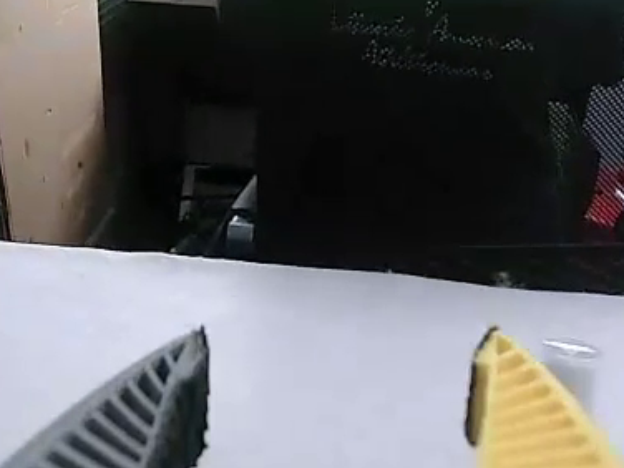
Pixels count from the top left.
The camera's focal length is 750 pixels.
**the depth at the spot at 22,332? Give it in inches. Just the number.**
17.7

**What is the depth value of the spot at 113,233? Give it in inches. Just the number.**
62.5

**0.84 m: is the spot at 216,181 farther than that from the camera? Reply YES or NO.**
YES

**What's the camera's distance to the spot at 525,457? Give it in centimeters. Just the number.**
10.3

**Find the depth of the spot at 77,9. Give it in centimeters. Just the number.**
128.4

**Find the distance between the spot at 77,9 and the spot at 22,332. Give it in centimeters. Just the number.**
98.1

